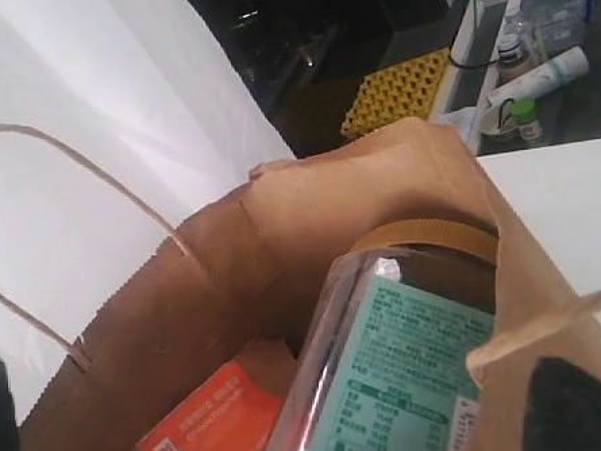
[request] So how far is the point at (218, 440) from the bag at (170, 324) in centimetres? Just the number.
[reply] 5.8
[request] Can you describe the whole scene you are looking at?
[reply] I'm looking down into a brown paper bag with twisted handles, which holds a plastic jar with a printed label and a red-orange package. Behind it are white surfaces, a yellow bumpy object and a cluttered area with a few bottles.
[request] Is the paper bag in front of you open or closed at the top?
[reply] Open at the top
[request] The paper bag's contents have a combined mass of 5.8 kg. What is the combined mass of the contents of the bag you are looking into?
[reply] 5.8 kg
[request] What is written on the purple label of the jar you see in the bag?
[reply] The label isn't purple; it's green.
